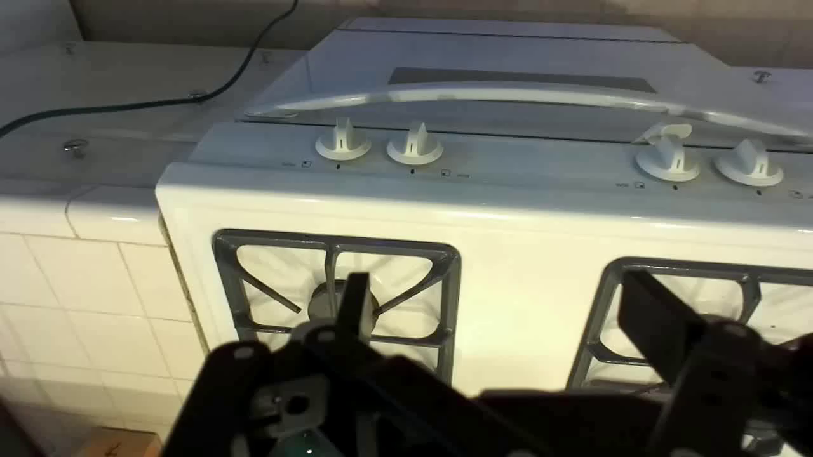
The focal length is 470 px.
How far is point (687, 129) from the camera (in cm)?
48.4
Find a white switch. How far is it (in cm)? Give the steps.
Position in the image: (343, 145)
Edge pixels: (329, 158), (356, 130)
Span in pixels = √((356 - 329)² + (158 - 130)²) = 39 px
Physical span ≈ 4.1 cm
Distance = focal length × physical span / span in pixels = 470 × 4.1 / 39 = 49.4 cm
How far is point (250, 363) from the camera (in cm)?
10.4
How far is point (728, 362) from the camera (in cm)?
9.6
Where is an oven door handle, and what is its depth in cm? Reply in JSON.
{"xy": [484, 91], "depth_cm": 52.9}
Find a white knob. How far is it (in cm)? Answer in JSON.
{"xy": [419, 151], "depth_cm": 46.7}
